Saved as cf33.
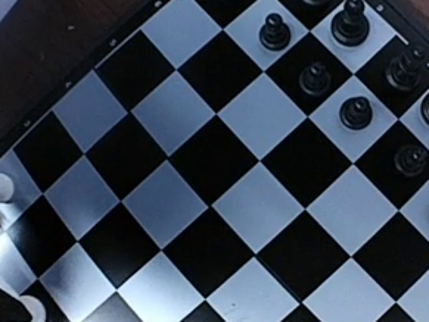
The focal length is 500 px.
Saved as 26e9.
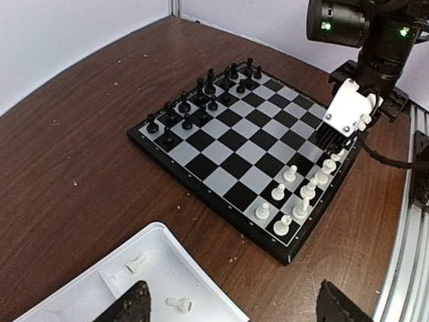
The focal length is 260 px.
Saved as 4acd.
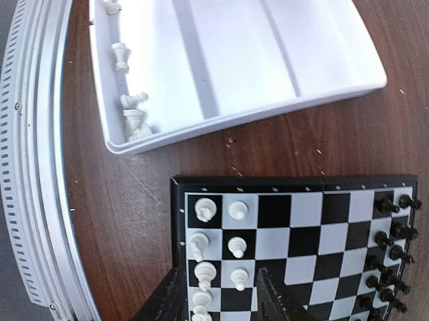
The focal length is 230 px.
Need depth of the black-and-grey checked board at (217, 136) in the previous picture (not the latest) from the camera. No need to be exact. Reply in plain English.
36 cm or so.
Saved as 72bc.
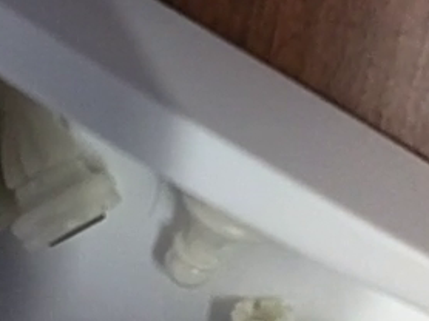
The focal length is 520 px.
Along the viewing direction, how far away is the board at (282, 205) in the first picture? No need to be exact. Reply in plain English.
It's roughly 23 cm from the lens.
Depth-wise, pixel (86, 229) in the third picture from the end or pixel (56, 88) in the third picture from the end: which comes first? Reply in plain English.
Pixel (86, 229) in the third picture from the end, I think.
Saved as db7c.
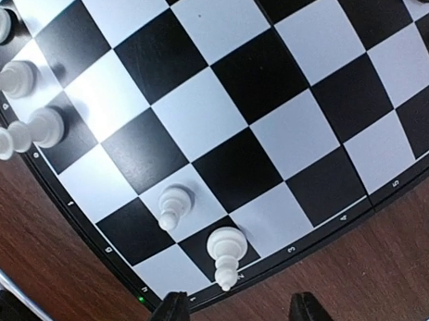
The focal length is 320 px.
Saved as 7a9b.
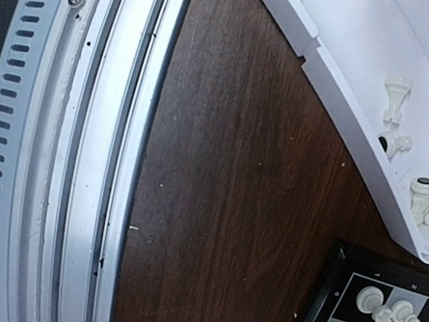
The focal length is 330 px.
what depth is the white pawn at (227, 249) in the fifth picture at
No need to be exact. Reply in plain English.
Maybe 15 cm.
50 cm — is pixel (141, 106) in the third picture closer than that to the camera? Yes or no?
Yes.
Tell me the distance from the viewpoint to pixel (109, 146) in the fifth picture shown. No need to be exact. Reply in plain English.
Roughly 14 cm.
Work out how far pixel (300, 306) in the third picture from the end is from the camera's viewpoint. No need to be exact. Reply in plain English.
9 cm or so.
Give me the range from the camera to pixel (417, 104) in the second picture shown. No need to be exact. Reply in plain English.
48 cm or so.
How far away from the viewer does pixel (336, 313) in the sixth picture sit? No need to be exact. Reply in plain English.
I'd estimate 18 cm.
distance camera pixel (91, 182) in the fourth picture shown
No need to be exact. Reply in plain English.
I'd estimate 8 cm.
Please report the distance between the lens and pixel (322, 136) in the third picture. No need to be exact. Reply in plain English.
21 cm, roughly.
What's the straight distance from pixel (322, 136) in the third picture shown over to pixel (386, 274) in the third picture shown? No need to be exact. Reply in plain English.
About 19 cm, straight-line.
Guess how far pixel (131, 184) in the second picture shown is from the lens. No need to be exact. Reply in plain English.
The depth is 33 cm.
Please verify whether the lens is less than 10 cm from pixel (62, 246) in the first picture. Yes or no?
No.
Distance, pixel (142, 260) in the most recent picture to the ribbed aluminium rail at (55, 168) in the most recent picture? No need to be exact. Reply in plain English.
They're about 8 cm apart.
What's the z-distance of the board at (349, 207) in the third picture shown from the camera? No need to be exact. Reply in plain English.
About 20 cm.
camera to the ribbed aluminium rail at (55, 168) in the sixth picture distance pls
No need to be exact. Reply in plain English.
It's 20 cm away.
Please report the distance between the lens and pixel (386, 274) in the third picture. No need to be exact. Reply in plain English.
I'd say 20 cm.
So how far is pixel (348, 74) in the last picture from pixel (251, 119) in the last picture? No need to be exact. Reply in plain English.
They're about 7 cm apart.
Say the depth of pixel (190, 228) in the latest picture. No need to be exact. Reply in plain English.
Depth: 20 cm.
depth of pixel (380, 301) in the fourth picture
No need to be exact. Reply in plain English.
Estimated at 9 cm.
